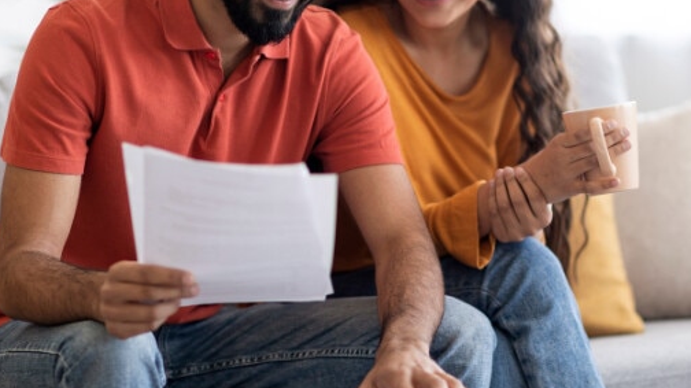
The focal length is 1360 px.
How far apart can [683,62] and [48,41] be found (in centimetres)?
245

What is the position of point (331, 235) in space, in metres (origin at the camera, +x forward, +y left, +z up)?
(1.24, 0.01, -0.04)

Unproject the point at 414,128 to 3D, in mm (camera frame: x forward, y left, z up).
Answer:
(2148, -109, 104)

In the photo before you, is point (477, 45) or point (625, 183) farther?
point (477, 45)

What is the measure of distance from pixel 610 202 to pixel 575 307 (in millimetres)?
719

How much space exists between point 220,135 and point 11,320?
350 mm

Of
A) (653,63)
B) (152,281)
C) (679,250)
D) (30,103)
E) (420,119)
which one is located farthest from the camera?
(653,63)

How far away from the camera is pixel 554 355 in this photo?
179 cm

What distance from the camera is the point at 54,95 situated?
165 cm

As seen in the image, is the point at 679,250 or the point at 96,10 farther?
the point at 679,250

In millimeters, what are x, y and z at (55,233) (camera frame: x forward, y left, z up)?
(1606, 339, -46)

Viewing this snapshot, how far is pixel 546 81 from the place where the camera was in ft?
7.24

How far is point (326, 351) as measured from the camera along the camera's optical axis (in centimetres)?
175

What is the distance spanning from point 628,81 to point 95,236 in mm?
2461

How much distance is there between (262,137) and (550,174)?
0.39 m

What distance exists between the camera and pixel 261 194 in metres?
1.20

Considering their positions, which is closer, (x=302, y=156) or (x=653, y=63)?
(x=302, y=156)

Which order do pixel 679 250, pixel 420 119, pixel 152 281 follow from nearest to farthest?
pixel 152 281 → pixel 420 119 → pixel 679 250

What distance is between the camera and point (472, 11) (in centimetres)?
231

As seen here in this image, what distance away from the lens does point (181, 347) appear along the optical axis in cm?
181

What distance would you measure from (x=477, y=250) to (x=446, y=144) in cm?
33

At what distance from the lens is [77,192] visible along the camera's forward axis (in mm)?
1652

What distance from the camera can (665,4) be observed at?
3.78 metres
